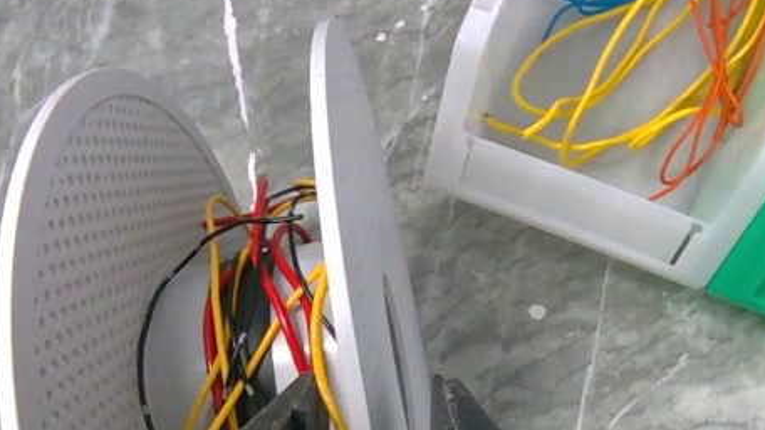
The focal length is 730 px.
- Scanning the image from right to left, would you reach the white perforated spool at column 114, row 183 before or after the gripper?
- After.
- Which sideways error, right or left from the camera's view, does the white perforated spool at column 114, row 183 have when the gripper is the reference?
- Left.
